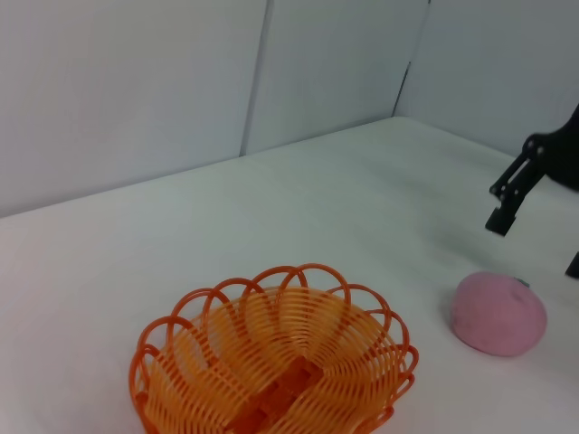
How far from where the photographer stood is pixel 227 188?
52.6cm

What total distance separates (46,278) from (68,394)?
101 millimetres

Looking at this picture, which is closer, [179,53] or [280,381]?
[280,381]

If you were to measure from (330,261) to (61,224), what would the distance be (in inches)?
8.27

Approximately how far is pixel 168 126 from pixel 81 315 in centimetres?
21.3

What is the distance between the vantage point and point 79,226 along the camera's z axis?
1.380 feet

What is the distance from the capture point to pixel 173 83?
1.558 feet

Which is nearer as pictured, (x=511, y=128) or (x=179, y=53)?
(x=179, y=53)

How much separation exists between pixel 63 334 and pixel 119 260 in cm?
8.2

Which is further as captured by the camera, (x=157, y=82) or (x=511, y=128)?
(x=511, y=128)

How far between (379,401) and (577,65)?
2.109 feet

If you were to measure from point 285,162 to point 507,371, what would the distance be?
32.8 centimetres

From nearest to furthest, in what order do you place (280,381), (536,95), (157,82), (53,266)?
(280,381)
(53,266)
(157,82)
(536,95)

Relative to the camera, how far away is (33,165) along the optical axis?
41.3 cm

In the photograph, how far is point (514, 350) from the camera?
1.237 ft

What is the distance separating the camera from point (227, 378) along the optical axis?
295mm

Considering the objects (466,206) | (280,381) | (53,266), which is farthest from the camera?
(466,206)

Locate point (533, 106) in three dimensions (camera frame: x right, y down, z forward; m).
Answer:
(0.350, -0.159, 0.781)

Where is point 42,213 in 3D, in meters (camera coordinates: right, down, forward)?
(-0.184, -0.004, 0.425)

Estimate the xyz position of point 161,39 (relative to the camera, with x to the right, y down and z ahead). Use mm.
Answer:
(-97, -144, 443)

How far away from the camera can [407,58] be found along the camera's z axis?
821 mm

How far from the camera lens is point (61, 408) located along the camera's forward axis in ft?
0.914

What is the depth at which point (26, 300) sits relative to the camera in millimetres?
340
